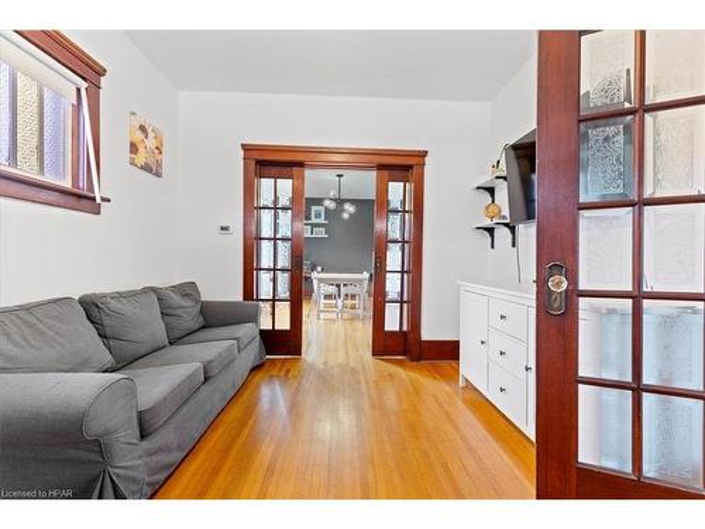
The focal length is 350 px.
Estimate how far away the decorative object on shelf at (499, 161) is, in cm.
327.1
